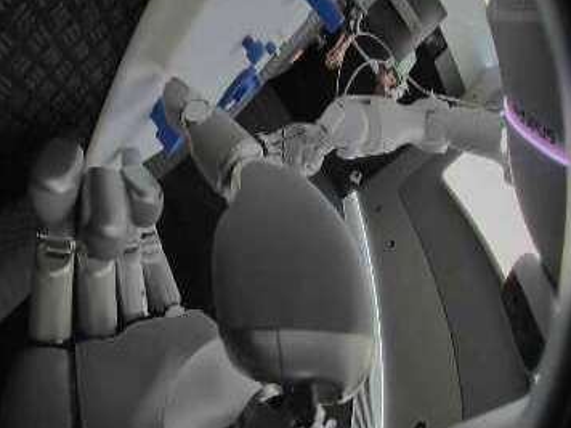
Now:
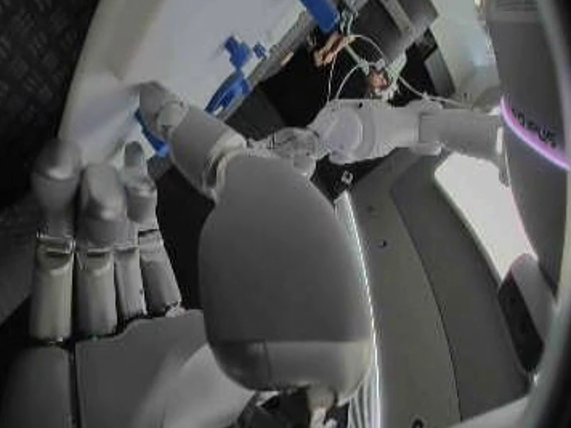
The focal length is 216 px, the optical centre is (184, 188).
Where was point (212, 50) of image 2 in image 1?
[230, 47]
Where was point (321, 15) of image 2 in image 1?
[328, 16]
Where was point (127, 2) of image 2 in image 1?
[171, 6]
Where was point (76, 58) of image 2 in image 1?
[122, 49]
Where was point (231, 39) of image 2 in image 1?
[248, 37]
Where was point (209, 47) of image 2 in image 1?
[228, 44]
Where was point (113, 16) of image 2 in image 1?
[158, 17]
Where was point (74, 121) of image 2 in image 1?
[115, 103]
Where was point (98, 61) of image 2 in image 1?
[142, 53]
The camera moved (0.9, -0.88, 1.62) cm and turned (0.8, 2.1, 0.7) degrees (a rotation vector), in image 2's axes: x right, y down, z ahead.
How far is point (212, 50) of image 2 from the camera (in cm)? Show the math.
Same point in image 1: (230, 47)
Lens distortion: too large to triangulate
Estimated depth: about 10.9 cm
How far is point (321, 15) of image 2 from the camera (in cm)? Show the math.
Same point in image 1: (328, 16)
Lens distortion: too large to triangulate
Estimated depth: about 11.4 cm
